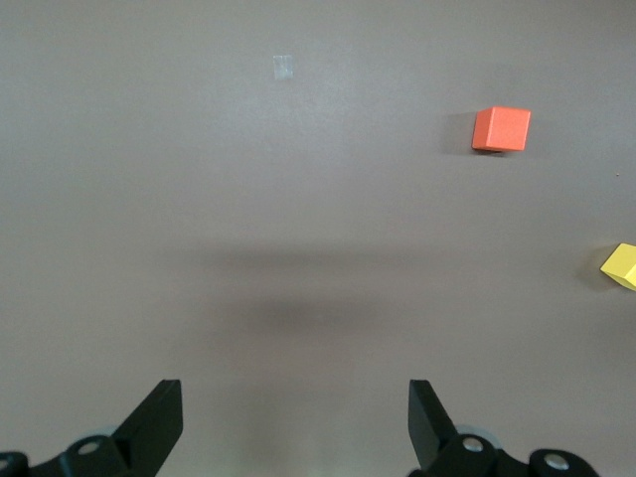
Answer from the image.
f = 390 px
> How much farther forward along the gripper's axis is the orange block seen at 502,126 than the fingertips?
329 mm
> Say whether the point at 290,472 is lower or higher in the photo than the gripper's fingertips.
Lower
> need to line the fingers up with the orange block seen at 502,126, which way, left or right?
Right
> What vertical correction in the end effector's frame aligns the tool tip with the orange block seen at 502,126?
Up 179 mm
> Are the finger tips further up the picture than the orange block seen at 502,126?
No
